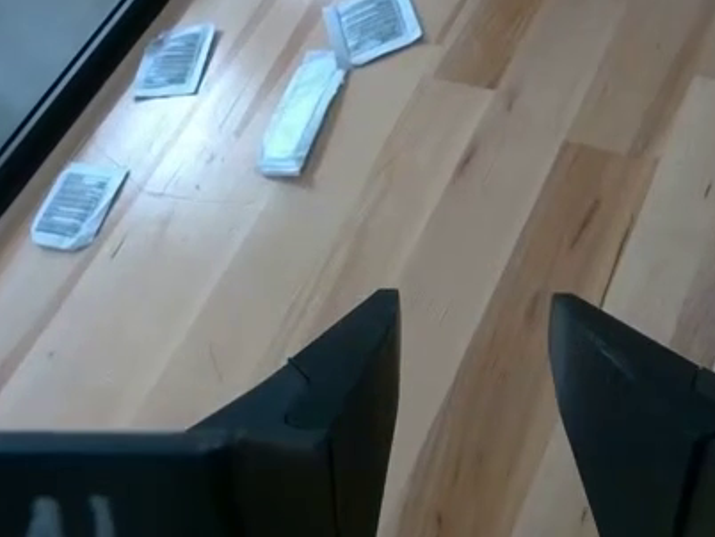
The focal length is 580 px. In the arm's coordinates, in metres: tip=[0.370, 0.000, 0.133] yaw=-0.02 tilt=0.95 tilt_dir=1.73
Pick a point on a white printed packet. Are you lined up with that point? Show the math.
White printed packet: pixel (374, 25)
Where the gripper would land if lowered straight down: (542, 459)
Offset right in the picture ≈ -0.071 m
Offset up in the picture ≈ 0.241 m
Picture right, in the arm's axes = (cos(yaw), sin(yaw)) = (cos(-0.02), sin(-0.02)) = (1.000, -0.020)
Picture up, in the arm's axes = (-sin(yaw), cos(yaw)) = (0.020, 1.000)
Move = offset right · picture right + offset up · picture up = -0.071 · (1.000, -0.020) + 0.241 · (0.020, 1.000) = (-0.066, 0.242) m
New position = tip + move = (0.370, 0.000) + (-0.066, 0.242) = (0.304, 0.242) m
Length of the move = √((-0.066)² + 0.242²) = 0.251 m
Lined up (within 0.02 m)? 0.251 ≥ 0.02, so no
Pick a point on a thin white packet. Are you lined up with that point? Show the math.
Thin white packet: pixel (77, 203)
Where the gripper would land if lowered straight down: (542, 459)
Offset right in the picture ≈ -0.260 m
Offset up in the picture ≈ 0.156 m
Picture right, in the arm's axes = (cos(yaw), sin(yaw)) = (cos(-0.02), sin(-0.02)) = (1.000, -0.020)
Picture up, in the arm's axes = (-sin(yaw), cos(yaw)) = (0.020, 1.000)
Move = offset right · picture right + offset up · picture up = -0.260 · (1.000, -0.020) + 0.156 · (0.020, 1.000) = (-0.257, 0.161) m
New position = tip + move = (0.370, 0.000) + (-0.257, 0.161) = (0.113, 0.161) m
Length of the move = √((-0.257)² + 0.161²) = 0.303 m
Lined up (within 0.02 m)? 0.303 ≥ 0.02, so no
